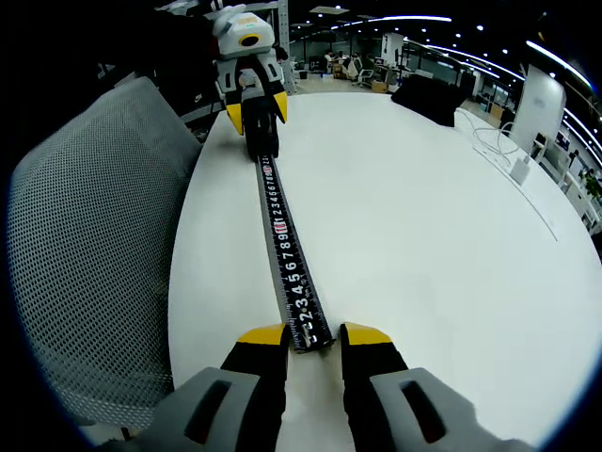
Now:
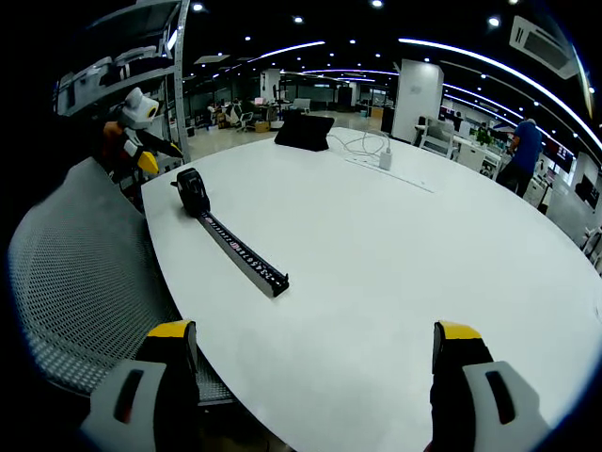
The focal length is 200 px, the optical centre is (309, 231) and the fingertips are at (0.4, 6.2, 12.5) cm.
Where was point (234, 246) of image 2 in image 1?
[281, 225]
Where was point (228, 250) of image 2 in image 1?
[265, 223]
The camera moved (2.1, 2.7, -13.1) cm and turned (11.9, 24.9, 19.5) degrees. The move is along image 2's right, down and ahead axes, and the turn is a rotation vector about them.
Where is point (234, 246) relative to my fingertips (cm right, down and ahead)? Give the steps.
Same point in image 1: (281, 225)
Lens distortion: small
With the camera's turn undone = (281, 225) rotated by (-11.9, -24.9, -19.5) degrees = (187, 298)
Disparity in y = 298 - 246 = 52 px
Pixels from centre = 298 - 231 = 67 px
Depth = (focal length * move down - pixels from centre * move ahead) / disparity = (200 * 2.7 - 67 * (-13.1)) / 52 = (540 - (-877.7)) / 52 = 1417.7 / 52 = 27.3 cm
Right of the camera ~ -10.7 cm
Down from the camera ~ 2.1 cm
From the fingertips = (right, down, depth) - fingertips = (-10.7, 2.1, 27.3) - (0.4, 6.2, 12.5) = (-11.1, -4.1, 14.8) cm
Would the fingertips close on that exact spot? no
